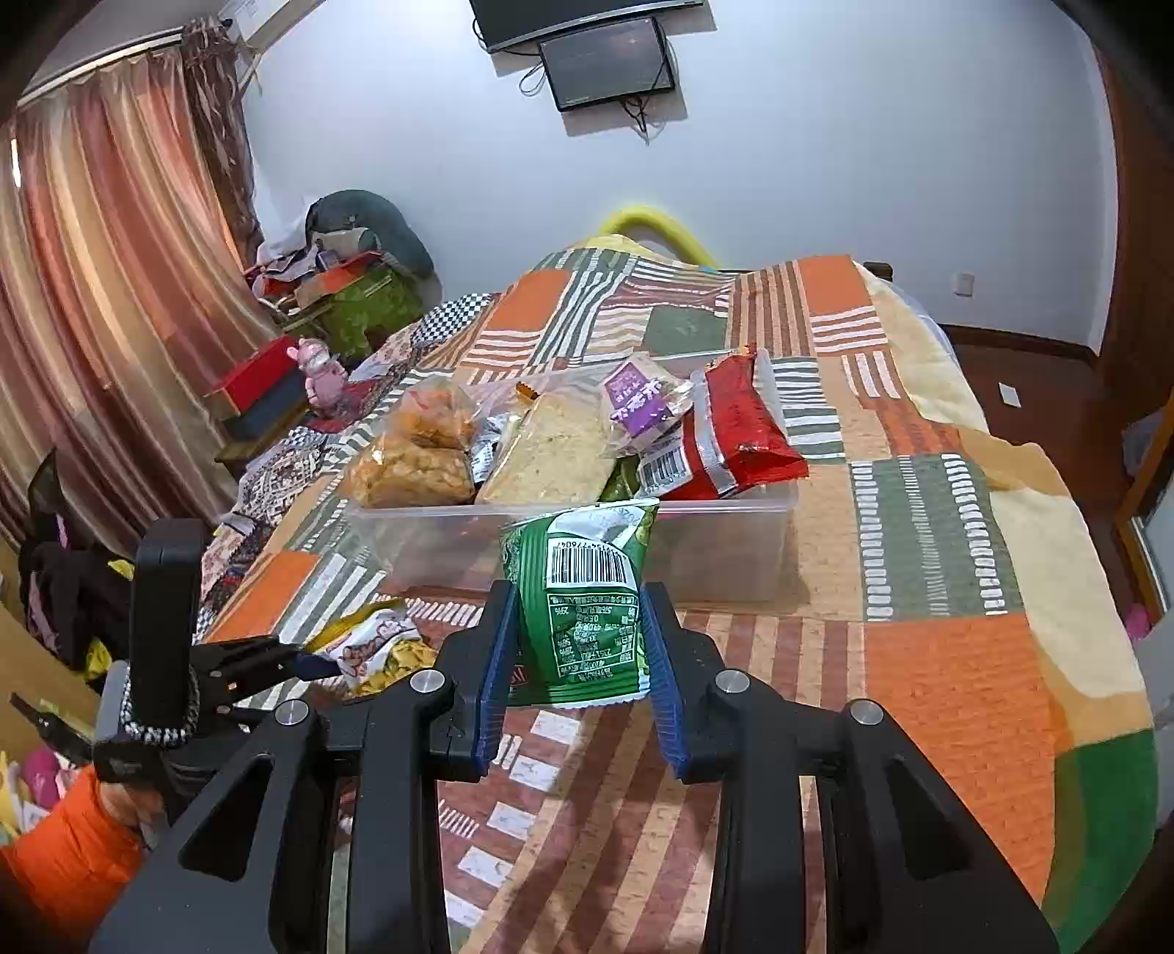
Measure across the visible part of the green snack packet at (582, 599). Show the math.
Real size: about 5.4 cm
Edge pixels: (578, 508), (587, 707)
Size in pixels = sqrt((587 - 578)^2 + (707 - 508)^2) = 199 px
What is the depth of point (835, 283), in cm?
54.5
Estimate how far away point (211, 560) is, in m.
0.757
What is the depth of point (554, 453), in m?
0.238
